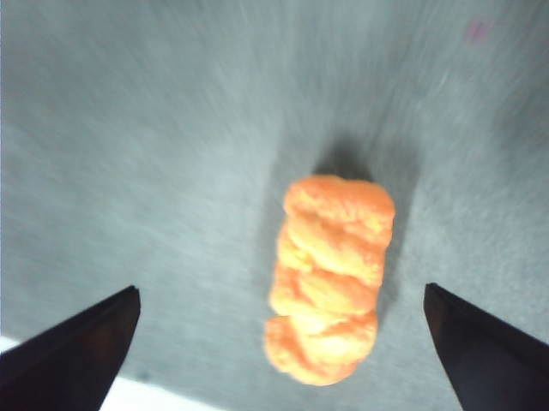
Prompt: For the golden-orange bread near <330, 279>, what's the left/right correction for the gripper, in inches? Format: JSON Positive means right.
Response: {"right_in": 0.9}

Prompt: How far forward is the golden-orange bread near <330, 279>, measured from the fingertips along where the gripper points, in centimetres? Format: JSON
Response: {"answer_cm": 5.5}

